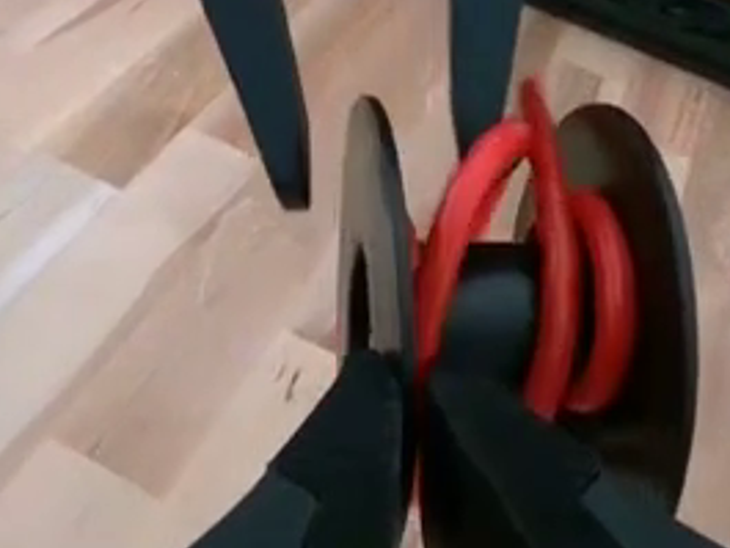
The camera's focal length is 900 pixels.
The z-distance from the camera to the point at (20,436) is 28.1 centimeters.
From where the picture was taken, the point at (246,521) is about 6.5 centimeters away.
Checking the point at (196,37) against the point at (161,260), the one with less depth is the point at (161,260).
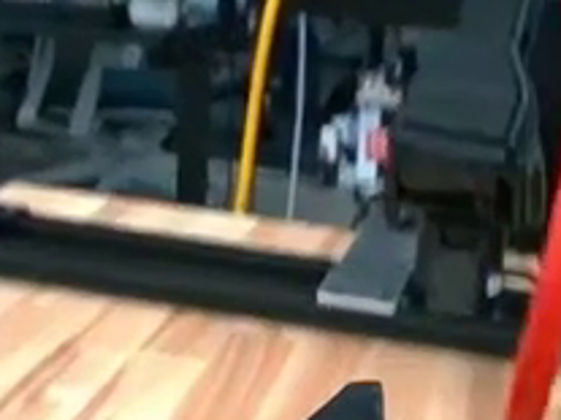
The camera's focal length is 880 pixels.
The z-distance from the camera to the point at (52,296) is 60.3 centimeters.
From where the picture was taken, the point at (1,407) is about 47.0 centimeters away.
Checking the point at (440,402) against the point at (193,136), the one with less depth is the point at (440,402).
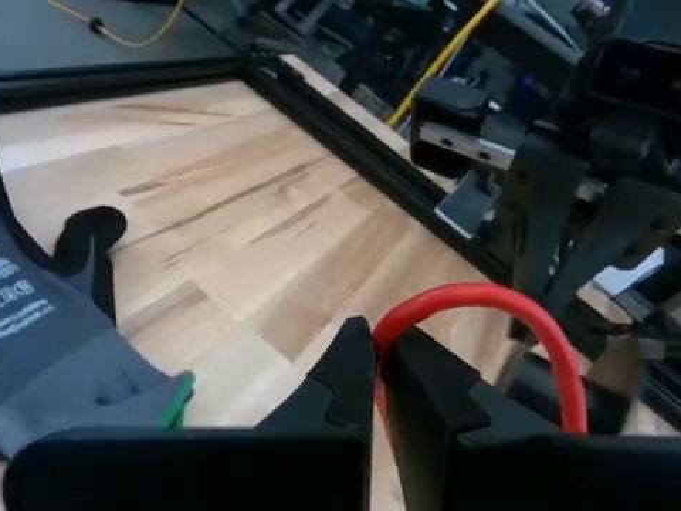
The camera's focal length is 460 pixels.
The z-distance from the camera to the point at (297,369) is 29.9 centimeters.
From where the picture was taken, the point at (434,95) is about 21.7 centimeters away.
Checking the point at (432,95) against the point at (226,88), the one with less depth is the point at (432,95).
